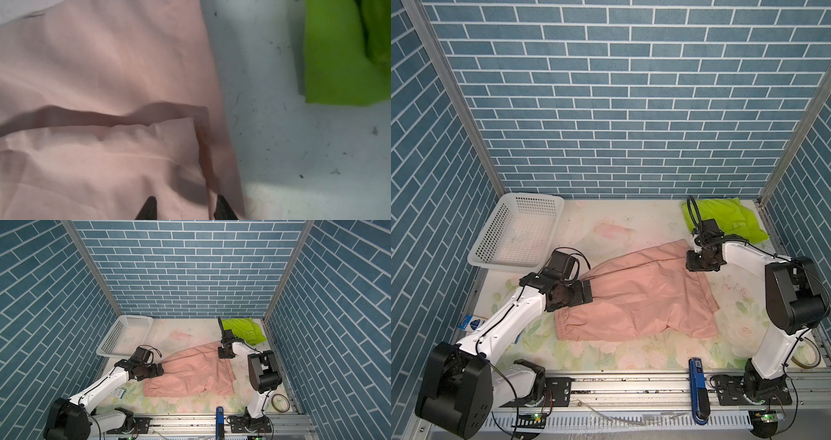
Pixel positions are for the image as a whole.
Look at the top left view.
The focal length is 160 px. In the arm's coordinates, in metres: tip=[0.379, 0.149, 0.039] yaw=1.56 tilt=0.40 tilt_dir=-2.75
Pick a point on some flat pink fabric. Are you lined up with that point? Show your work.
Flat pink fabric: pixel (75, 87)
Going straight down, the gripper lands at: (184, 189)
Offset right in the image ≈ -0.073 m
Offset up in the image ≈ 0.064 m
Image right, in the arm's axes = (cos(yaw), sin(yaw)) = (cos(1.56), sin(1.56)) = (0.011, 1.000)
Image up, in the arm's axes = (-sin(yaw), cos(yaw)) = (-1.000, 0.011)
Move = offset right * image right + offset up * image up = -0.073 * (0.011, 1.000) + 0.064 * (-1.000, 0.011) = (-0.065, -0.072) m
Goal = tip + move = (0.379, 0.149) + (-0.065, -0.072) = (0.314, 0.077) m
Distance to move = sqrt((-0.065)^2 + (-0.072)^2) = 0.097 m
Lined up (within 0.02 m)? 0.097 >= 0.02, so no
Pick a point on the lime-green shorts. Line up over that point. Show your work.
Lime-green shorts: pixel (347, 49)
Going straight down, the gripper lands at: (184, 189)
Offset right in the image ≈ 0.084 m
Offset up in the image ≈ 0.080 m
Image right, in the arm's axes = (cos(yaw), sin(yaw)) = (cos(1.56), sin(1.56)) = (0.011, 1.000)
Image up, in the arm's axes = (-sin(yaw), cos(yaw)) = (-1.000, 0.011)
Move = offset right * image right + offset up * image up = 0.084 * (0.011, 1.000) + 0.080 * (-1.000, 0.011) = (-0.079, 0.085) m
Goal = tip + move = (0.379, 0.149) + (-0.079, 0.085) = (0.300, 0.234) m
Distance to move = sqrt((-0.079)^2 + 0.085^2) = 0.116 m
Already lined up (within 0.02 m)? 0.116 >= 0.02, so no
